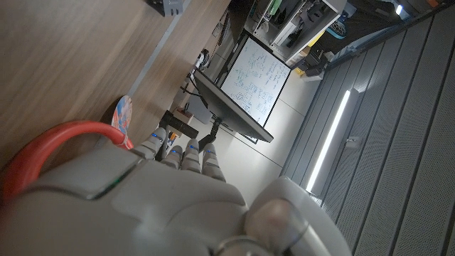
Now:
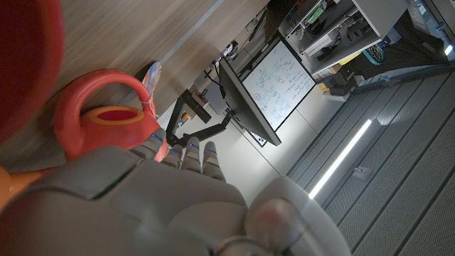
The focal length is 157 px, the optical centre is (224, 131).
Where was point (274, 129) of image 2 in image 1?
[262, 124]
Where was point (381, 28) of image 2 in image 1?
[337, 5]
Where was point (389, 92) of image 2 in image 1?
[358, 61]
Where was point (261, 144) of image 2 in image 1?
[254, 141]
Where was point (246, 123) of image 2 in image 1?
[234, 126]
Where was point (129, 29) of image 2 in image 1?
[79, 72]
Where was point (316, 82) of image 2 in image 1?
[291, 68]
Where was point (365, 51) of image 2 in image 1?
[328, 29]
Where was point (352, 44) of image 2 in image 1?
[315, 25]
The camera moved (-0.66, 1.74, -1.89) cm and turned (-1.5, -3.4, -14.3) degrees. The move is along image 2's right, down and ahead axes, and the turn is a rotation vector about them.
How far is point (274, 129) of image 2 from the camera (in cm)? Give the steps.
Match in image 1: (262, 124)
Lens distortion: small
Corrected for the turn = (262, 124) rotated by (1.5, 3.4, 14.3) degrees = (273, 131)
Shift in y = 131 - 129 = 2 px, too small to triangulate
Depth by eye ~ 214.6 cm
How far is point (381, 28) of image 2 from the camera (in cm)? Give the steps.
Match in image 1: (337, 5)
Lens distortion: small, but non-square pixels can throw off triangulation
Depth by eye ~ 141.5 cm
